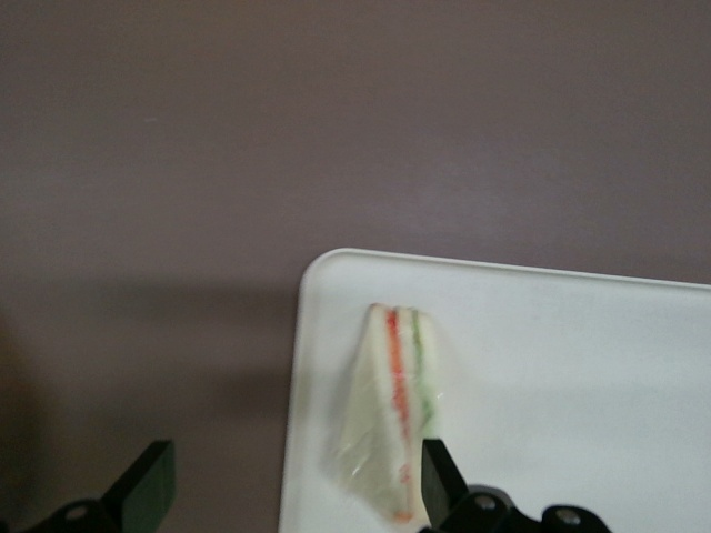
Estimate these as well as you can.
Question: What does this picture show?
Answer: A wrapped sandwich rests on a white tray on a brownish surface, with black gripper fingers at the bottom edge.

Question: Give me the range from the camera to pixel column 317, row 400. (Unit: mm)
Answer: roughly 343 mm

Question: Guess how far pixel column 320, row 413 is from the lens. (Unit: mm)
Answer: roughly 343 mm

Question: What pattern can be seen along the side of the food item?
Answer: Red and green stripes

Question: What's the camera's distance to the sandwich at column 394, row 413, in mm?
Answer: roughly 328 mm

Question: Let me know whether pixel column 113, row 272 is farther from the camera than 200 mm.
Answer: yes

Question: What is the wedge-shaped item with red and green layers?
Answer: A wrapped sandwich

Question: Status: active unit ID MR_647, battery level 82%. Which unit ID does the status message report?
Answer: The reported unit ID is MR_647.

